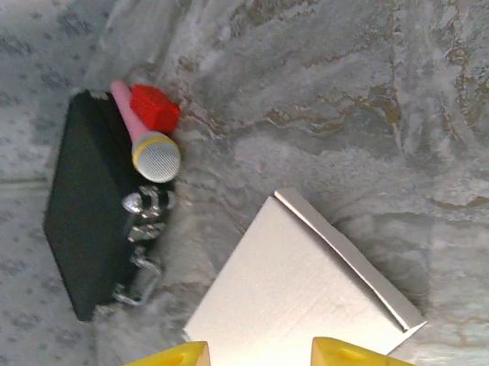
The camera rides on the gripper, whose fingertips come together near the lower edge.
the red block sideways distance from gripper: 11 cm to the left.
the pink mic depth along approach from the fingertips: 32 cm.
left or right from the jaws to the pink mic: Left.
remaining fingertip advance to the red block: 34 cm.
